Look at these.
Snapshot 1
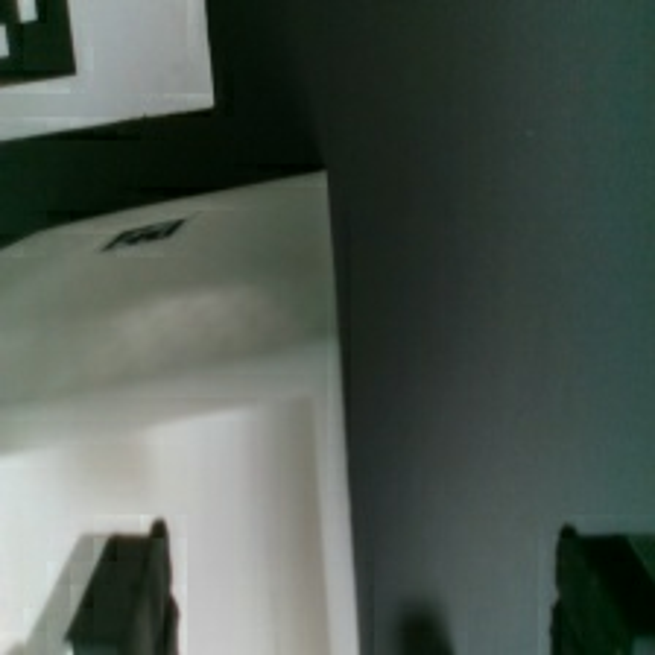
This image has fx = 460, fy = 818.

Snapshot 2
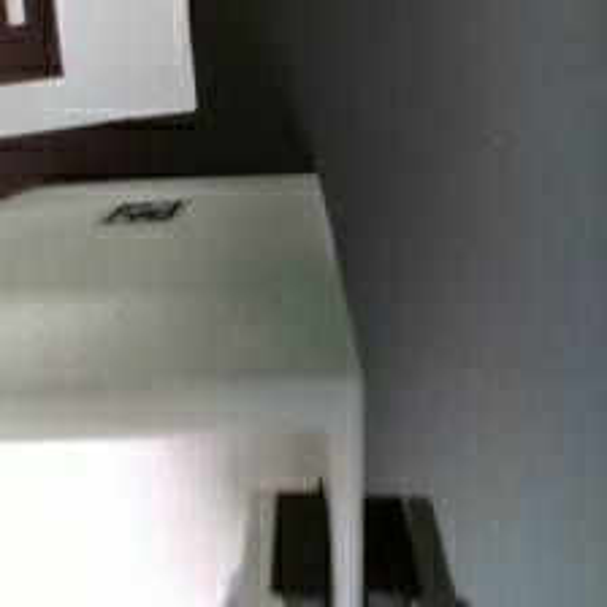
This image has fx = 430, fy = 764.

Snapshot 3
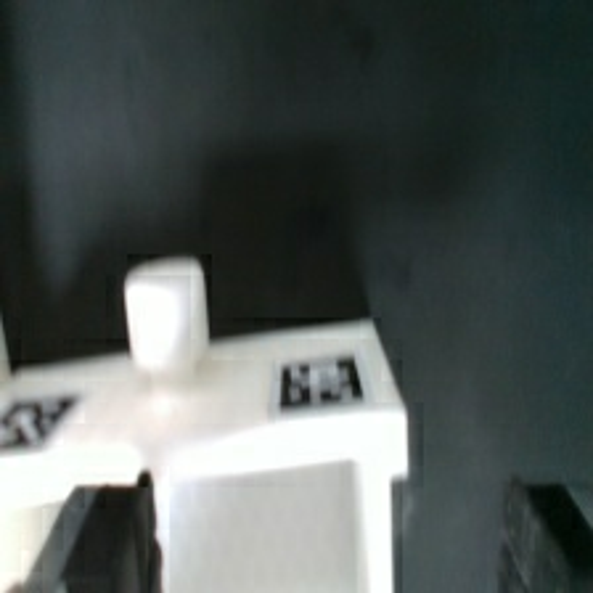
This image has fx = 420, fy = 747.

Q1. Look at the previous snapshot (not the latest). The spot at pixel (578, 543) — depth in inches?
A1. Approx. 8.1 inches.

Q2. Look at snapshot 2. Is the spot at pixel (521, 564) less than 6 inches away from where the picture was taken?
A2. No.

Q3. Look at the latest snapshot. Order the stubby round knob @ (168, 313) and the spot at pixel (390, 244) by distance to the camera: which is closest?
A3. The stubby round knob @ (168, 313).

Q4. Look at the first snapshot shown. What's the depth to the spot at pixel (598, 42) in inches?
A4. Approx. 7.0 inches.

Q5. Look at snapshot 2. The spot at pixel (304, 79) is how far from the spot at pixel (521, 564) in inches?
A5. Approx. 6.5 inches.

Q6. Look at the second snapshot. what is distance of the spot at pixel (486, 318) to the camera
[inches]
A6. Approx. 7.4 inches.

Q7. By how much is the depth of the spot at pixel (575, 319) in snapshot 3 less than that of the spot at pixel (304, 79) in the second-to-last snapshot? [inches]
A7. 1.5 inches.

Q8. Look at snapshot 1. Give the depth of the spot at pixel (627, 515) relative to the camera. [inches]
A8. Approx. 8.2 inches.

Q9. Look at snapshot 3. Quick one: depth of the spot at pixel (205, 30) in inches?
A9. Approx. 4.7 inches.

